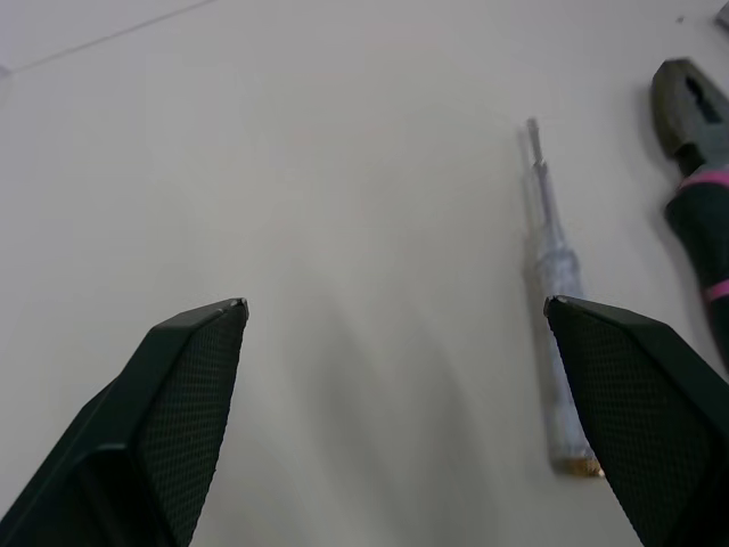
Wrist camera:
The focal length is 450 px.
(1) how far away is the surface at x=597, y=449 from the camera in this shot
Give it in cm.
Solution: 8.1 cm
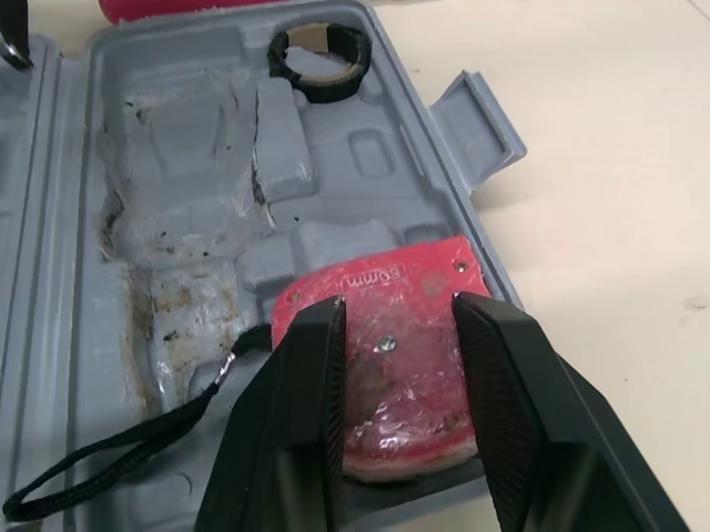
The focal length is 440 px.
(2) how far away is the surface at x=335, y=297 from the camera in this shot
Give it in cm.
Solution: 9.8 cm
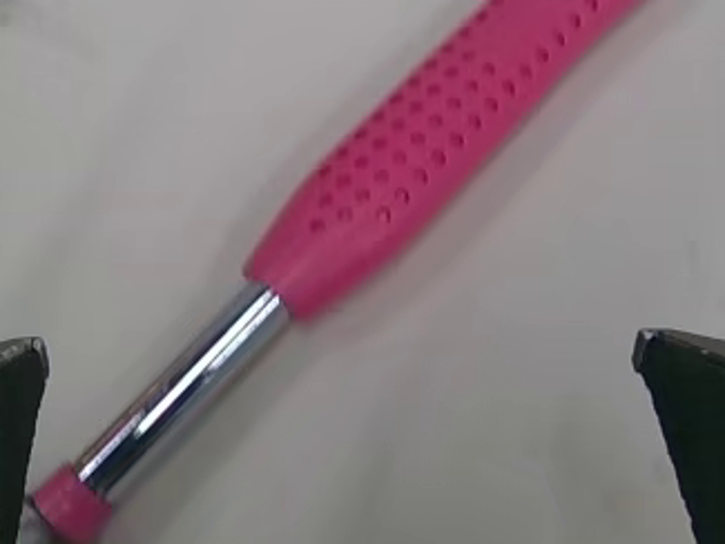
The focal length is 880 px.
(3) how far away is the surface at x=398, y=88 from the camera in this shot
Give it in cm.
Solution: 16.1 cm
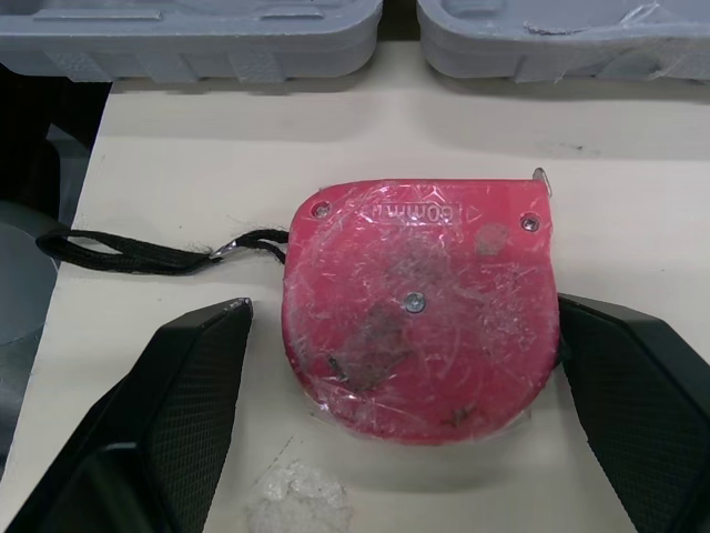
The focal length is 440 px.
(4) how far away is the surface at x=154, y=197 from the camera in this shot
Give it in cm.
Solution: 11.8 cm
